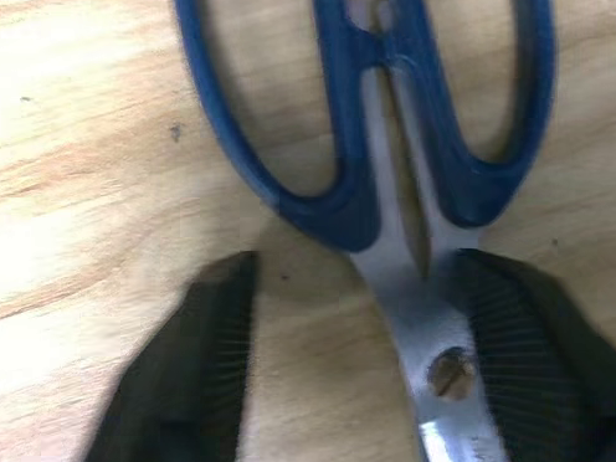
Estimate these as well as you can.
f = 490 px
The surface at (296, 268) is at a depth of 4.1 inches.
The surface at (431, 25) is at a depth of 4.1 inches.
The surface at (411, 222) is at a depth of 4.1 inches.
The surface at (359, 350) is at a depth of 4.2 inches.
The surface at (450, 30) is at a depth of 4.2 inches.
The surface at (133, 267) is at a depth of 4.1 inches.
